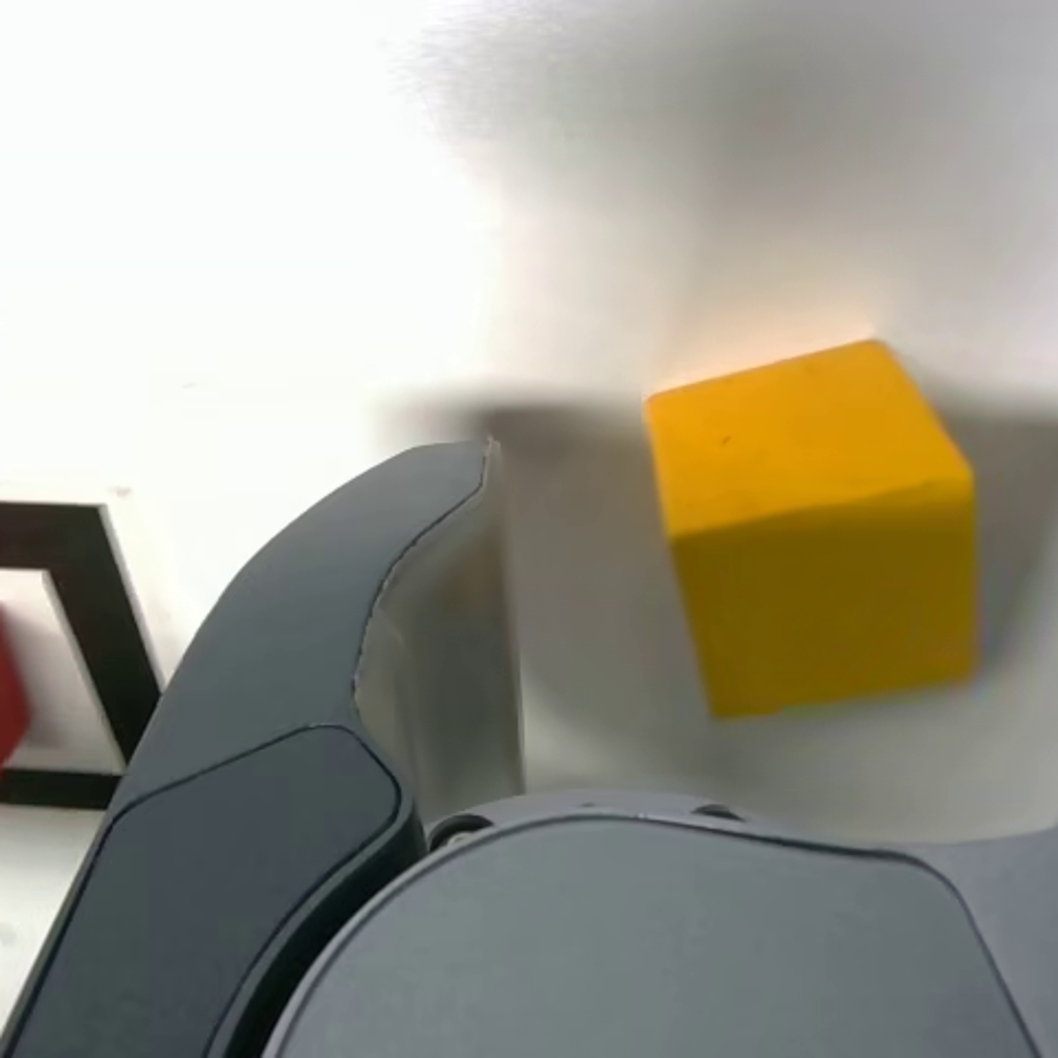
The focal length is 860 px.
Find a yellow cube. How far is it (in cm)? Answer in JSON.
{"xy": [816, 486], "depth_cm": 11.6}
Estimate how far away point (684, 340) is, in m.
0.143
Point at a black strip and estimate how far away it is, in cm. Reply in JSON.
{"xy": [56, 538], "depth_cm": 17.8}
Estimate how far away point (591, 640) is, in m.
0.186
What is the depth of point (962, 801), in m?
0.211
